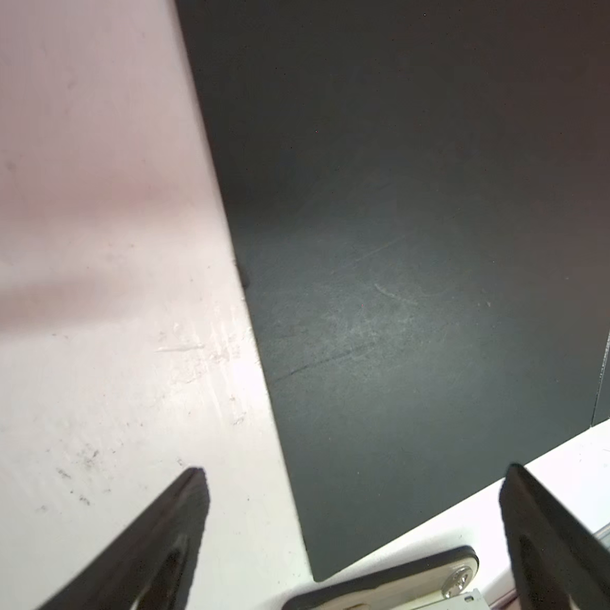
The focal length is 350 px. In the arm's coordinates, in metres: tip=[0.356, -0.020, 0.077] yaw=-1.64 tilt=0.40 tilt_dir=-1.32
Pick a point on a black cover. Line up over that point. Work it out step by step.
Black cover: at (442, 131)
Spot straight below the gripper: (288, 369)
Error right in the picture ≈ 0.068 m
Error up in the picture ≈ 0.089 m
Picture right, in the arm's axes = (cos(yaw), sin(yaw)) = (cos(-1.64), sin(-1.64)) = (-0.069, -0.998)
Picture up, in the arm's axes = (-sin(yaw), cos(yaw)) = (0.998, -0.069)
Move = error right × picture right + error up × picture up = 0.068 × (-0.069, -0.998) + 0.089 × (0.998, -0.069) = (0.084, -0.074) m
Target = tip + move = (0.356, -0.020) + (0.084, -0.074) = (0.440, -0.094) m
Length of the move = √(0.084² + (-0.074)²) = 0.112 m
Lined up before the move (within 0.02 m)? 0.112 ≥ 0.02, so no
